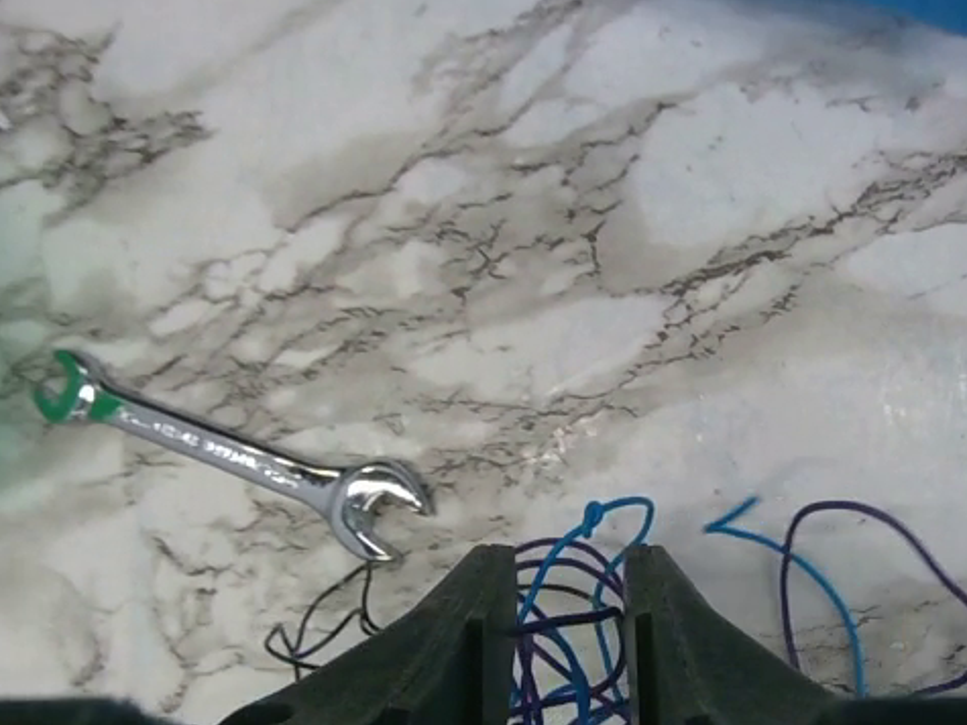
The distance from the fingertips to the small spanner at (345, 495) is 11 cm.
